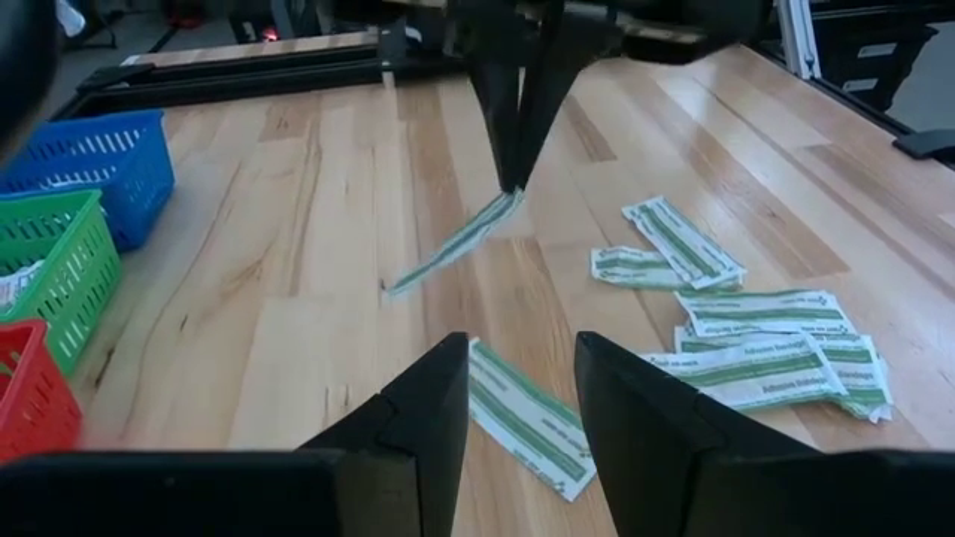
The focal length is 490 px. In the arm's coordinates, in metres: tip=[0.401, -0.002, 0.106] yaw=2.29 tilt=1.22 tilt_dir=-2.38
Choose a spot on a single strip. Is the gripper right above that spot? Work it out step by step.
Single strip: pixel (525, 430)
Spot straight below the gripper: below the picture
Offset right in the picture ≈ -0.002 m
Offset up in the picture ≈ 0.051 m
Picture right, in the arm's axes = (cos(yaw), sin(yaw)) = (cos(2.29), sin(2.29)) = (-0.659, 0.752)
Picture up, in the arm's axes = (-sin(yaw), cos(yaw)) = (-0.752, -0.659)
Move = offset right × picture right + offset up × picture up = -0.002 × (-0.659, 0.752) + 0.051 × (-0.752, -0.659) = (-0.037, -0.035) m
New position = tip + move = (0.401, -0.002) + (-0.037, -0.035) = (0.364, -0.037) m
Length of the move = √((-0.037)² + (-0.035)²) = 0.051 m
Lined up (within 0.02 m)? 0.051 ≥ 0.02, so no
